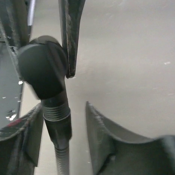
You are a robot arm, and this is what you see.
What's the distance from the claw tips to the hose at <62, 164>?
The Euclidean distance from the gripper fingertips to the hose at <62, 164> is 5.4 cm.
